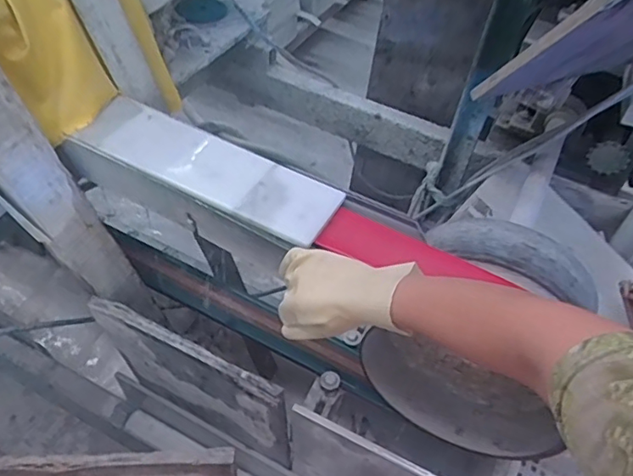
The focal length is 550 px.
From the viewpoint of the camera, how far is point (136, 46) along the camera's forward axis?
30.50 inches

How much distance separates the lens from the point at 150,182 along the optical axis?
672 millimetres

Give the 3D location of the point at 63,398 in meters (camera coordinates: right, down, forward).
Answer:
(-0.503, 0.318, 1.089)

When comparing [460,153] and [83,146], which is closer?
[83,146]

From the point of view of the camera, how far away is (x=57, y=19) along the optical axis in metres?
0.671

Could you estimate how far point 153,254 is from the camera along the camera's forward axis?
93.5 centimetres

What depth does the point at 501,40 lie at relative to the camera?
0.889 meters

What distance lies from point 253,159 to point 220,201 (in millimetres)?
80

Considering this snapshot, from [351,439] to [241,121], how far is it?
154.8 centimetres

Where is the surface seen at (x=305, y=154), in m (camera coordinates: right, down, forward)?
(-0.042, -0.307, 2.020)

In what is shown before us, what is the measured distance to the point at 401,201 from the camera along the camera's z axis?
5.330ft

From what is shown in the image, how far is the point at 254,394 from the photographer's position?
0.700 meters

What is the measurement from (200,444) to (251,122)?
1.259 m

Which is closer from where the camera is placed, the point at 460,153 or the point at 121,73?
the point at 121,73

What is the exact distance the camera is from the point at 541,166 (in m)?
1.029

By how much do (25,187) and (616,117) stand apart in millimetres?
966

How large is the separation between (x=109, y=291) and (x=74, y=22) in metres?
0.362

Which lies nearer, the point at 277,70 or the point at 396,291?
the point at 396,291

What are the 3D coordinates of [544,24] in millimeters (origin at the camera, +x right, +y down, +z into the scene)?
(451, -422, 1089)

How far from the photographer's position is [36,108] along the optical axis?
0.684 meters

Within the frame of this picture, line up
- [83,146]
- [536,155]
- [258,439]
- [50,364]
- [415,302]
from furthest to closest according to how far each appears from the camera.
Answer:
[50,364]
[536,155]
[258,439]
[83,146]
[415,302]

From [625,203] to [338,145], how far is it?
3.381 feet

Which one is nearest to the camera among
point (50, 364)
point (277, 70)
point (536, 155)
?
point (536, 155)
